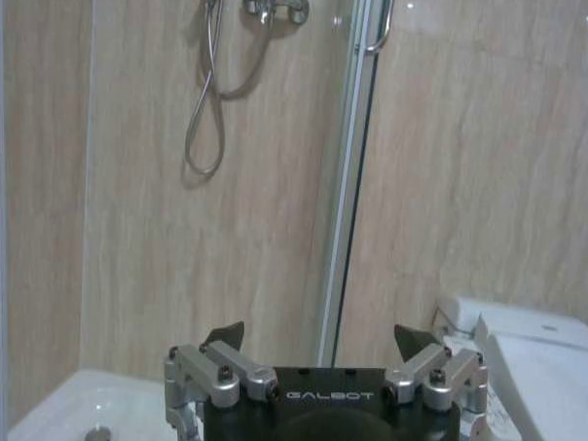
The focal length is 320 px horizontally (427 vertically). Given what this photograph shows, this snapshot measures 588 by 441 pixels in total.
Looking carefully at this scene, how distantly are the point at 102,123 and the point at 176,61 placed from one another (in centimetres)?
29.8

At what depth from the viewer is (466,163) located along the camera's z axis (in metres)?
1.11

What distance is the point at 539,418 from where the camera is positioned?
0.67 meters

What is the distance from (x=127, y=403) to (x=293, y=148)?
892mm

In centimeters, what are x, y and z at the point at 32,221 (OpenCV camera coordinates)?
(-74.2, 0.3, 93.3)

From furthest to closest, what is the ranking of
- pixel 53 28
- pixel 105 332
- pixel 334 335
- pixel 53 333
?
pixel 105 332 > pixel 53 333 > pixel 53 28 > pixel 334 335

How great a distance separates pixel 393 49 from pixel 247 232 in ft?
2.25

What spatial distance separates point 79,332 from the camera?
1.17 meters

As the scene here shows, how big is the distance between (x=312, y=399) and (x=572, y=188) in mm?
1398

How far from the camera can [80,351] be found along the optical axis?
3.874ft

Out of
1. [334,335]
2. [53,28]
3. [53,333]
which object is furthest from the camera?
[53,333]

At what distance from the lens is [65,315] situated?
109.3cm

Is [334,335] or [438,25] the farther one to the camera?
[438,25]

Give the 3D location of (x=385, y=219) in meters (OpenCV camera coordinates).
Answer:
(0.329, -0.003, 1.131)

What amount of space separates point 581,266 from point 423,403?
4.624ft

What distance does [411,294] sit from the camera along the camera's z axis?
115.0 centimetres

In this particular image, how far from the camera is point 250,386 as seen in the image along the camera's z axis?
5.58 inches

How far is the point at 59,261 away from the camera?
1047 mm

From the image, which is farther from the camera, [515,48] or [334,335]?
[515,48]

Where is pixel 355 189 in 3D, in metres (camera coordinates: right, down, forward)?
(0.142, -0.054, 0.728)

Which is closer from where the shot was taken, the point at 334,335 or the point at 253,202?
the point at 334,335

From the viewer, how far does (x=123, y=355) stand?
1.18 meters

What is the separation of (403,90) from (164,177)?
85.8 cm
